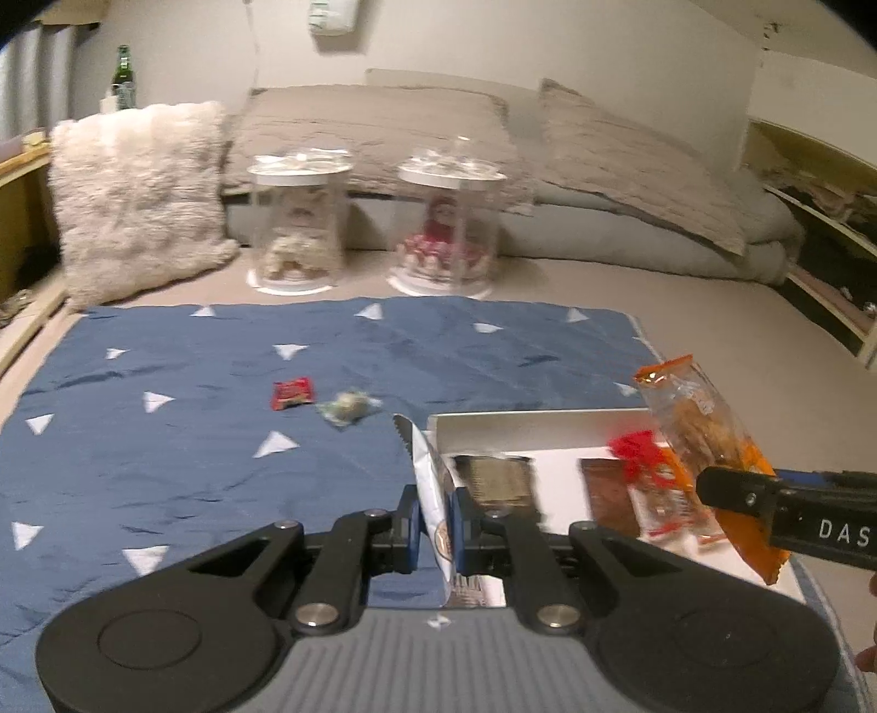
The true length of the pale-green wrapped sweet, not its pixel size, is 56 mm.
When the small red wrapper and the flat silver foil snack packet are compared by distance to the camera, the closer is the flat silver foil snack packet.
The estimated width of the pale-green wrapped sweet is 36 mm.
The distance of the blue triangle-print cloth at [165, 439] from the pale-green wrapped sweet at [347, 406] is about 209 mm.
